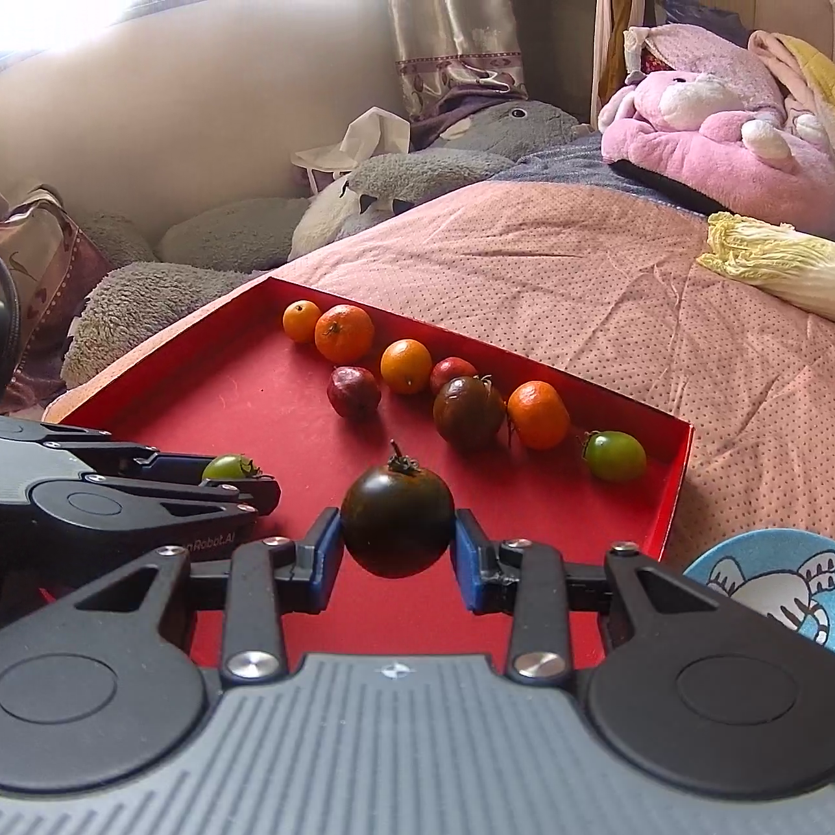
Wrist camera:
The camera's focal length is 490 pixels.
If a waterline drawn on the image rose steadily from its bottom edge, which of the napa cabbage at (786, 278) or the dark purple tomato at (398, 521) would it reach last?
the napa cabbage
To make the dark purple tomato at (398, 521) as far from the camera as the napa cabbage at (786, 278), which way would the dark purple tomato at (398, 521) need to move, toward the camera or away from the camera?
away from the camera
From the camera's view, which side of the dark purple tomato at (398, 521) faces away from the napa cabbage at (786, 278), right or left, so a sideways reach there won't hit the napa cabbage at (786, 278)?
left
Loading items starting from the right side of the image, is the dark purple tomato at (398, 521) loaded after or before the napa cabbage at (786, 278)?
after
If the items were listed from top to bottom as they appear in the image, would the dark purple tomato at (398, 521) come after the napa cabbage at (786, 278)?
yes
